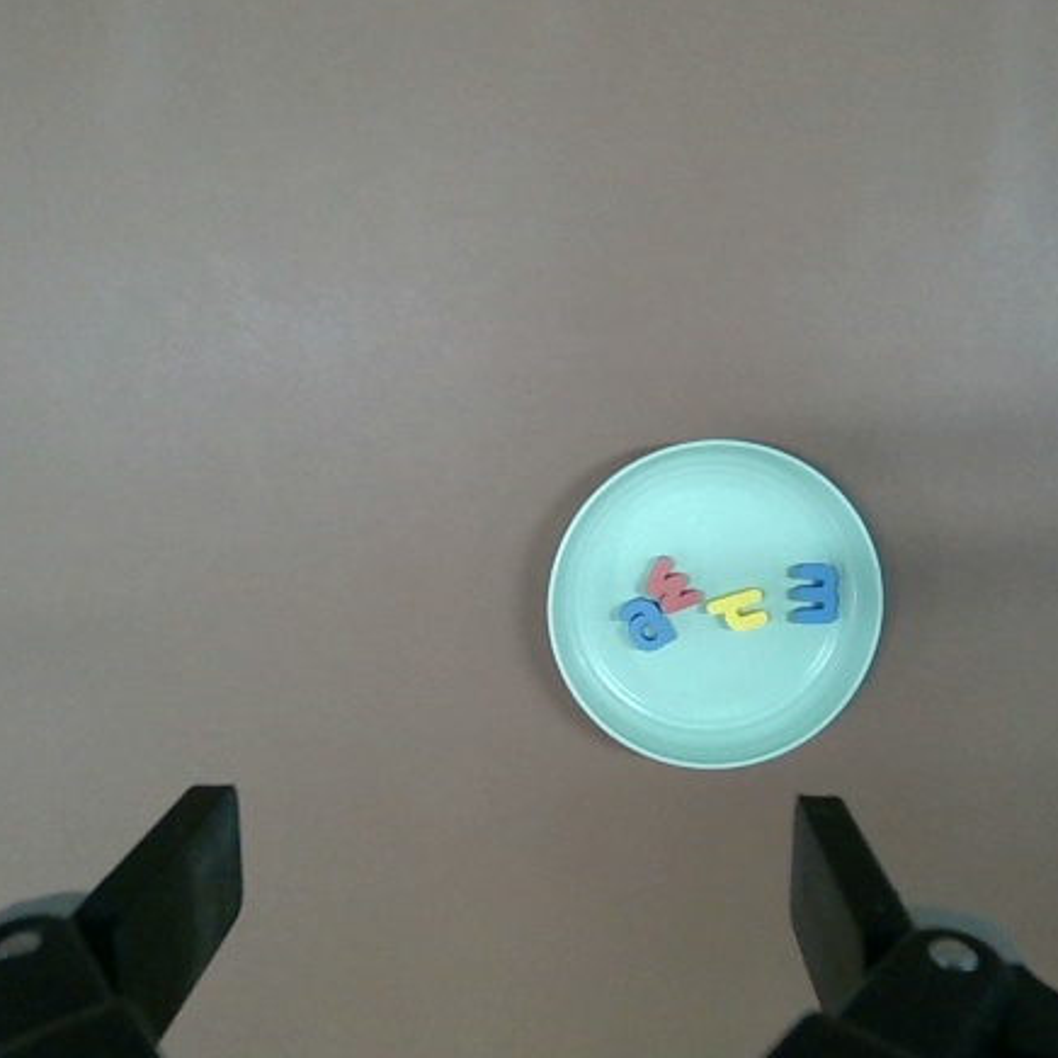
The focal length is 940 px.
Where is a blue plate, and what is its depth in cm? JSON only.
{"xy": [712, 683], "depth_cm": 58.4}
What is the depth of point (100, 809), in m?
0.59
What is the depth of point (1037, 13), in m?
0.55
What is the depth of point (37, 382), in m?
0.56
